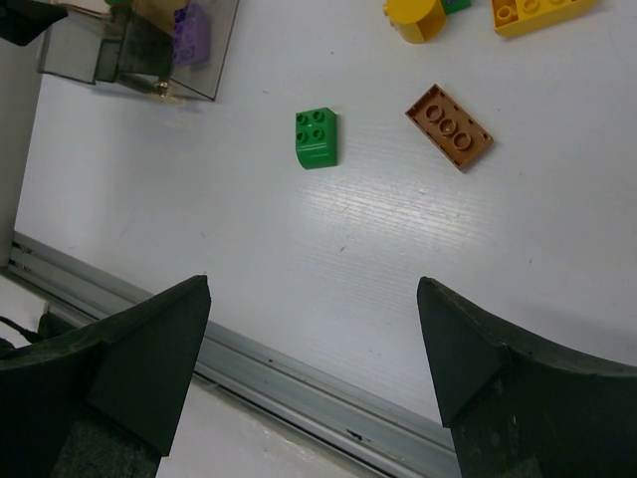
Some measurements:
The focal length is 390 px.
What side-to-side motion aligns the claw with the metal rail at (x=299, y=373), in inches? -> 0.8in left
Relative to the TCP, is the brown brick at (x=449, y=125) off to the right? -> yes
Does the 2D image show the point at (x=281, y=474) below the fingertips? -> yes
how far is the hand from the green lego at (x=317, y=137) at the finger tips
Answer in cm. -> roughly 20.7cm
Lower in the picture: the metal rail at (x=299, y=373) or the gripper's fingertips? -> the metal rail at (x=299, y=373)
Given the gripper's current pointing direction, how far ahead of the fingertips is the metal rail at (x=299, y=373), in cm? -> roughly 5.3cm
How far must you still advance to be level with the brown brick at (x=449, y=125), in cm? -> roughly 17.4cm
